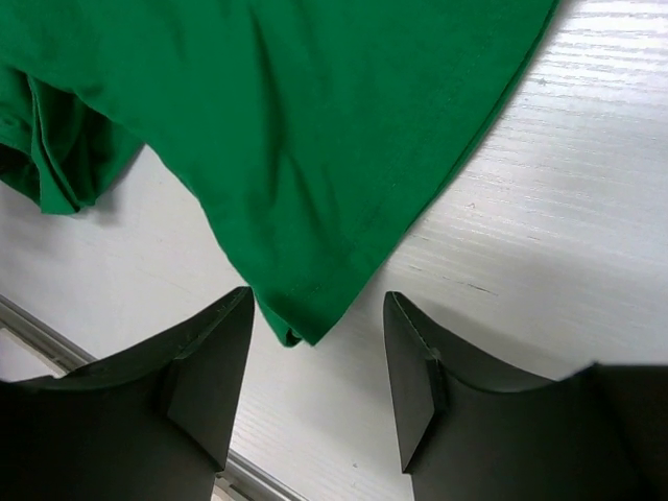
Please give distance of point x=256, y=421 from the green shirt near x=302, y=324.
Roughly 98 mm

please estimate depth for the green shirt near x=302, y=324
Roughly 184 mm

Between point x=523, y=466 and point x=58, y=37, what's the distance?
Roughly 295 mm

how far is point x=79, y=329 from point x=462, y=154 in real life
Roughly 320 mm

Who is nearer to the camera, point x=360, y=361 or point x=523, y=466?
Point x=523, y=466

